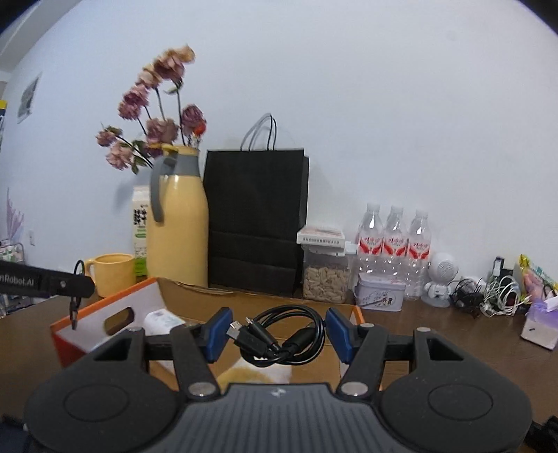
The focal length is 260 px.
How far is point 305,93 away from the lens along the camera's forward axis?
606 mm

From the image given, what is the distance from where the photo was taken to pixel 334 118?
603 mm

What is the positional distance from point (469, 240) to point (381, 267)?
28.4cm

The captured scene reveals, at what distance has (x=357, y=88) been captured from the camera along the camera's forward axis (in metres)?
0.57

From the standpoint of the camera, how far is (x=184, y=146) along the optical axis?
0.47m

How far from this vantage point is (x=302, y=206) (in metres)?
0.56

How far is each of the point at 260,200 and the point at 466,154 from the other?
0.57 metres

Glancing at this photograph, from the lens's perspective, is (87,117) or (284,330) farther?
(87,117)

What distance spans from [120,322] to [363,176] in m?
0.60

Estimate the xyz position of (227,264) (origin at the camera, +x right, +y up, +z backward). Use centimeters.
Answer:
(-12.3, -3.2, -60.5)

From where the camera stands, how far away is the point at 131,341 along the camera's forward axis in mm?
76

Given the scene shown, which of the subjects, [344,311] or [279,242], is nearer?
[344,311]

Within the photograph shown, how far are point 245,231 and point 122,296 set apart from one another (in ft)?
1.08

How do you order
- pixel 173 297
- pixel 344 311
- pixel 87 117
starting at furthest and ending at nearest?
pixel 87 117 > pixel 173 297 > pixel 344 311

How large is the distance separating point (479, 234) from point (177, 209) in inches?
29.63

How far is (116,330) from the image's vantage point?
0.29 meters

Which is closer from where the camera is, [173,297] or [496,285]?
[173,297]

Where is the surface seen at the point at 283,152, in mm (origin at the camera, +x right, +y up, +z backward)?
(9, 216, -537)

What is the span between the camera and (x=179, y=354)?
0.234ft

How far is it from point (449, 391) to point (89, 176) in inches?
46.91

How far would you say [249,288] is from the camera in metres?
0.60

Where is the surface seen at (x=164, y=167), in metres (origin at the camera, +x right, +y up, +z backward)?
(-0.222, 0.162, -0.449)

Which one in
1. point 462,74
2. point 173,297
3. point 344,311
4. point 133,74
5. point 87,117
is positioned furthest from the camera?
point 87,117
